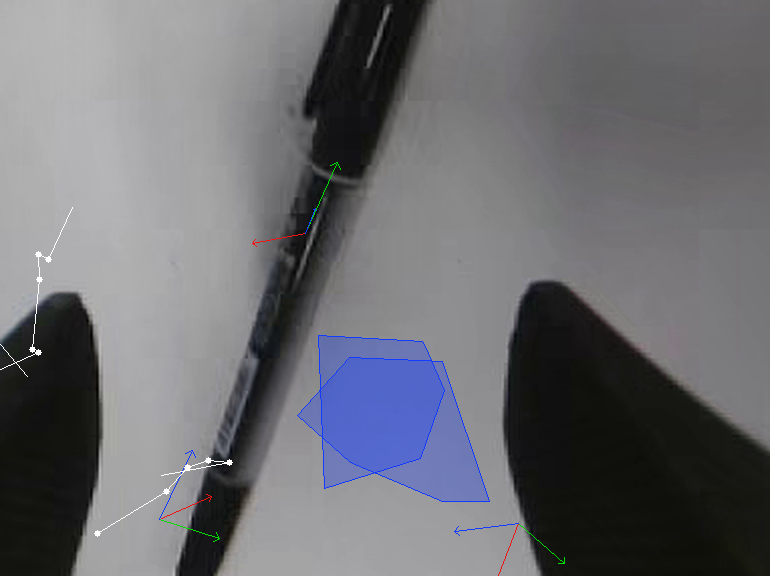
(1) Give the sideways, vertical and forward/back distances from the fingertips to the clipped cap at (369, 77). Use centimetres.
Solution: right by 1.1, up by 1.8 and forward by 5.5
